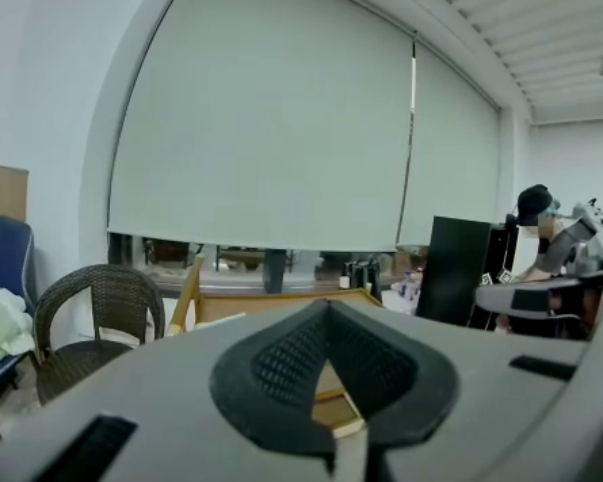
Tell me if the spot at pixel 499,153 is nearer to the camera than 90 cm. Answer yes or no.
No.
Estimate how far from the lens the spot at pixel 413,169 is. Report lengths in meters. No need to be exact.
1.33 m.
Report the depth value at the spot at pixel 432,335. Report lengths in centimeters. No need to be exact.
7 cm.
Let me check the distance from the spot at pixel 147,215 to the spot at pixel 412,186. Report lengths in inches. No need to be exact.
66 in.
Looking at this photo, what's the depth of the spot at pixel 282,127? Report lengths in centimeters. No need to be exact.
98 cm.
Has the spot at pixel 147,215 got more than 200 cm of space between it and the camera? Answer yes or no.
No.
